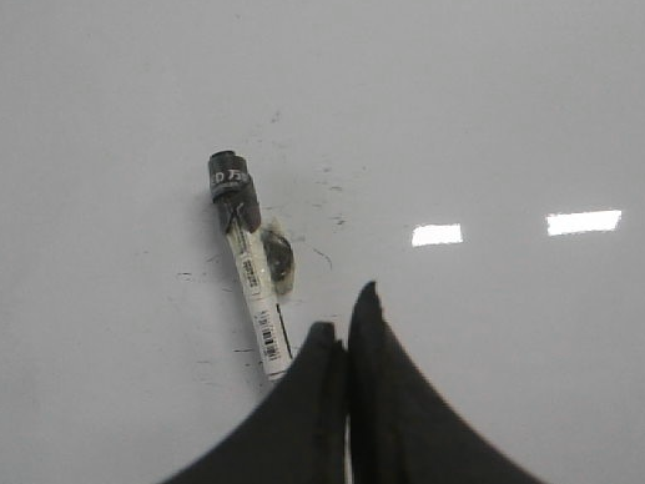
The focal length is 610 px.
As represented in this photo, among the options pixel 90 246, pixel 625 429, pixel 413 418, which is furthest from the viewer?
pixel 90 246

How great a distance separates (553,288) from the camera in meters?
0.311

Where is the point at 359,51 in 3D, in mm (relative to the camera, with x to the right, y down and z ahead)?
(21, -106, 339)

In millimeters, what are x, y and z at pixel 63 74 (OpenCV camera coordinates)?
(-144, -94, 349)

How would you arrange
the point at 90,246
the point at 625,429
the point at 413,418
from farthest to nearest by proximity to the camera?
the point at 90,246 → the point at 625,429 → the point at 413,418

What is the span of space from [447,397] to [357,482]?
0.213 metres

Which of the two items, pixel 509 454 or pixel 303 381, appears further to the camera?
pixel 509 454

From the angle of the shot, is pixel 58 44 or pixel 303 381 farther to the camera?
pixel 58 44

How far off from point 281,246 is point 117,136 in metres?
0.111

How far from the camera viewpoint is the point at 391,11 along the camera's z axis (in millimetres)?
340

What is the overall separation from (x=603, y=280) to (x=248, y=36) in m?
0.232

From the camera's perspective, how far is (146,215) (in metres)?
0.334

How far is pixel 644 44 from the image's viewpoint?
32.4cm

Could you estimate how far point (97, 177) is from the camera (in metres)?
0.339

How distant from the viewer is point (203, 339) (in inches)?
12.69

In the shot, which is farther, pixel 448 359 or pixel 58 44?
pixel 58 44

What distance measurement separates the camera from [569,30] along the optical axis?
329 mm

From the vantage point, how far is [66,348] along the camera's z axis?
32.6cm

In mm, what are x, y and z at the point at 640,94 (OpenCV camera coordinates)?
(171, -79, 321)

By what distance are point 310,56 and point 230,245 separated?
4.59 inches

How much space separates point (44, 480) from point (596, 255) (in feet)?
0.986

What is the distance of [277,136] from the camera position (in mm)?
335

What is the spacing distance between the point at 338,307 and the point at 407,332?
3.8cm
